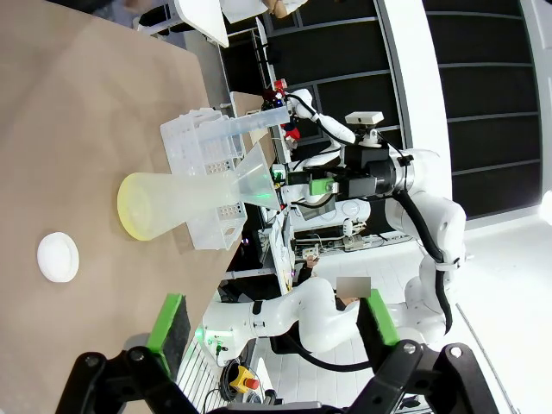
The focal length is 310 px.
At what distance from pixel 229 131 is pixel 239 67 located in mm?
4139

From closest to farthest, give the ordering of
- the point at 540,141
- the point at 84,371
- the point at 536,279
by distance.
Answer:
the point at 84,371
the point at 536,279
the point at 540,141

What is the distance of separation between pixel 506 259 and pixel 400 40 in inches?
133.25

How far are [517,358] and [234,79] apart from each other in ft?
16.304

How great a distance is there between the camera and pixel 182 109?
68.8 cm

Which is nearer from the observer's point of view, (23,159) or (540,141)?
(23,159)

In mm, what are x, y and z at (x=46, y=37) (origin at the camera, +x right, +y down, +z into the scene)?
(-282, -217, 266)

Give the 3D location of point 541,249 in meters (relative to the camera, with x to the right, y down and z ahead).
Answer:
(3.939, 0.545, 3.378)

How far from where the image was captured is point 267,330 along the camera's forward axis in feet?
2.819

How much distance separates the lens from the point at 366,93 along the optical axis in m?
4.132

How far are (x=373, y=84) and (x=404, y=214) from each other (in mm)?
4120

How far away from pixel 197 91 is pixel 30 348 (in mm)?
743

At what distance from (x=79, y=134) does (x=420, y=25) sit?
464.2cm

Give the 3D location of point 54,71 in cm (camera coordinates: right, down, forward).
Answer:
(-27.0, -17.4, 28.9)

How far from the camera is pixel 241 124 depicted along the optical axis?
0.591m

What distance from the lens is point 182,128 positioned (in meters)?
0.558

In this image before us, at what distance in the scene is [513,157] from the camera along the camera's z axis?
13.091 ft

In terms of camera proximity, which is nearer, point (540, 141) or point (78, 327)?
point (78, 327)

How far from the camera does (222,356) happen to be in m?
0.885

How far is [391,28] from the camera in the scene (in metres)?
3.574

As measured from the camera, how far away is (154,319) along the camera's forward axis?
0.444 m

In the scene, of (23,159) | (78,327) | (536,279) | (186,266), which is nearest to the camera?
(23,159)

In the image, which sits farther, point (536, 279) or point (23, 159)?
point (536, 279)
